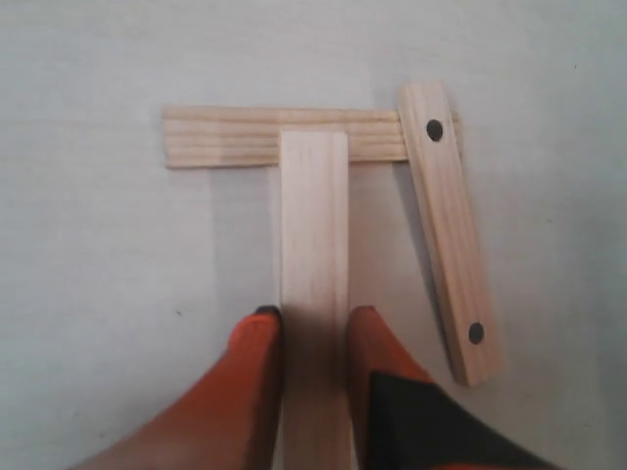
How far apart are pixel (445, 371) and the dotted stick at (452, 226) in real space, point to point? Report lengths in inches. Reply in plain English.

approx 2.1 inches

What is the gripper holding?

It is holding a plain, pale wooden stick.

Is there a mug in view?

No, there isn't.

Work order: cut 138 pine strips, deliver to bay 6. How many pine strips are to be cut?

138 strips

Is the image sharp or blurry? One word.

Blurry

